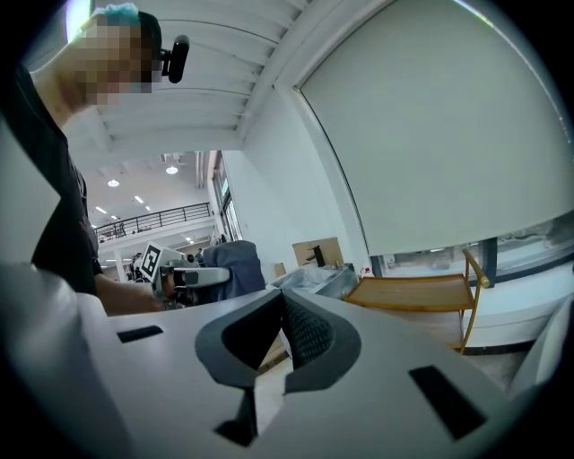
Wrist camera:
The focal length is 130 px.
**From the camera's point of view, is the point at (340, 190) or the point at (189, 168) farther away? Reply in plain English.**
The point at (189, 168) is farther.

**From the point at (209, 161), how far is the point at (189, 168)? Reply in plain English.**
My estimate is 2.22 meters.

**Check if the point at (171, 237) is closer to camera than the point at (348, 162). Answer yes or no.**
no

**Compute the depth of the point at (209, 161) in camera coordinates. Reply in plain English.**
Around 5.19 meters.

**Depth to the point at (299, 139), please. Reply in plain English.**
Looks like 1.10 meters.

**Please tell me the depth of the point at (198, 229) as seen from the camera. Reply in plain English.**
6.40 meters or so.

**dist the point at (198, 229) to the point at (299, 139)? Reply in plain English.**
The distance is about 7.15 meters.

